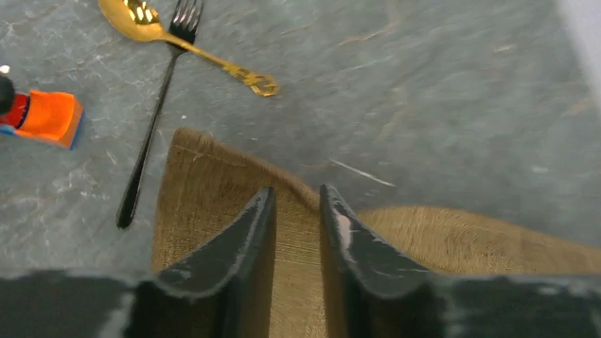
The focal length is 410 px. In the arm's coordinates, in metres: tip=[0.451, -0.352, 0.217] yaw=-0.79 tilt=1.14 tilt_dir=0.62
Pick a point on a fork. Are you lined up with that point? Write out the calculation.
Fork: at (187, 11)
Spot straight below the gripper: (218, 223)
Offset right in the picture ≈ -0.035 m
Offset up in the picture ≈ 0.185 m
Picture right, in the arm's axes = (cos(yaw), sin(yaw)) = (cos(-0.79), sin(-0.79)) = (0.704, -0.710)
Picture up, in the arm's axes = (-sin(yaw), cos(yaw)) = (0.710, 0.704)
Move = offset right · picture right + offset up · picture up = -0.035 · (0.704, -0.710) + 0.185 · (0.710, 0.704) = (0.107, 0.155) m
Goal = tip + move = (0.451, -0.352) + (0.107, 0.155) = (0.558, -0.197) m
Distance to move = √(0.107² + 0.155²) = 0.188 m
Lined up (within 0.02 m)? 0.188 ≥ 0.02, so no
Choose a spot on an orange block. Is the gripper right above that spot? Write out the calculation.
Orange block: at (51, 122)
Spot straight below the gripper: (218, 223)
Offset right in the picture ≈ -0.121 m
Offset up in the picture ≈ 0.064 m
Picture right, in the arm's axes = (cos(yaw), sin(yaw)) = (cos(-0.79), sin(-0.79)) = (0.704, -0.710)
Picture up, in the arm's axes = (-sin(yaw), cos(yaw)) = (0.710, 0.704)
Move = offset right · picture right + offset up · picture up = -0.121 · (0.704, -0.710) + 0.064 · (0.710, 0.704) = (-0.040, 0.131) m
Goal = tip + move = (0.451, -0.352) + (-0.040, 0.131) = (0.411, -0.221) m
Distance to move = √((-0.040)² + 0.131²) = 0.137 m
Lined up (within 0.02 m)? 0.137 ≥ 0.02, so no
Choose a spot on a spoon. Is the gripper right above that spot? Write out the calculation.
Spoon: at (129, 13)
Spot straight below the gripper: (218, 223)
Offset right in the picture ≈ -0.081 m
Offset up in the picture ≈ 0.163 m
Picture right, in the arm's axes = (cos(yaw), sin(yaw)) = (cos(-0.79), sin(-0.79)) = (0.704, -0.710)
Picture up, in the arm's axes = (-sin(yaw), cos(yaw)) = (0.710, 0.704)
Move = offset right · picture right + offset up · picture up = -0.081 · (0.704, -0.710) + 0.163 · (0.710, 0.704) = (0.059, 0.172) m
Goal = tip + move = (0.451, -0.352) + (0.059, 0.172) = (0.510, -0.180) m
Distance to move = √(0.059² + 0.172²) = 0.182 m
Lined up (within 0.02 m)? 0.182 ≥ 0.02, so no
